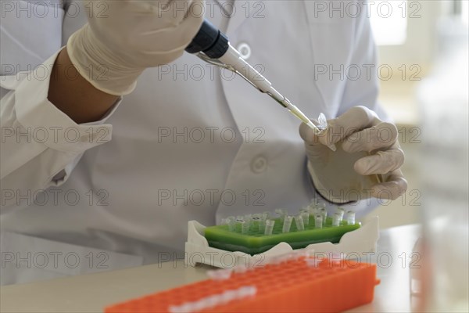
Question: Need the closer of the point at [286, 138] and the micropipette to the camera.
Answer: Of the two, the point at [286, 138] and the micropipette, the one nearest the camera is the micropipette.

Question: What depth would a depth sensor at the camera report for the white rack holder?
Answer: Looking through the camera, the white rack holder is about 70.7 centimeters away.

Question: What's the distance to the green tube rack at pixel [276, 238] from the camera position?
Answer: The range from the camera to the green tube rack at pixel [276, 238] is 72.2 centimeters.

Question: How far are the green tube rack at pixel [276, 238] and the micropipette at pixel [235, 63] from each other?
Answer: The 3D distance between the green tube rack at pixel [276, 238] and the micropipette at pixel [235, 63] comes to 13.6 centimeters.

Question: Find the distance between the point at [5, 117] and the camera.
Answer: The depth of the point at [5, 117] is 76.5 centimeters.

